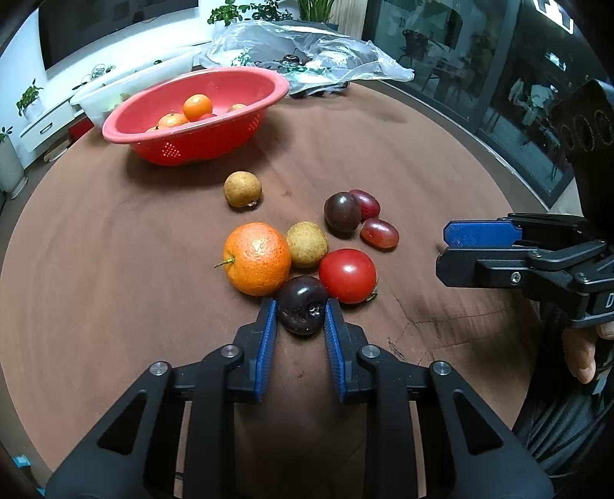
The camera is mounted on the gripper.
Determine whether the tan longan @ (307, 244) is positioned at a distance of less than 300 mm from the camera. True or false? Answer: True.
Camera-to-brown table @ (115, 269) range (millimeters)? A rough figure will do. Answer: About 132 mm.
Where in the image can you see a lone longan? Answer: (243, 189)
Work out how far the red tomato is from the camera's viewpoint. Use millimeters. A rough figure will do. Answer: About 118 mm.
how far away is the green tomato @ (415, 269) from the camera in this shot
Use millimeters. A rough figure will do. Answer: No green tomato in view.
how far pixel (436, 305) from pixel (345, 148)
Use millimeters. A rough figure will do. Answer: About 173 mm.
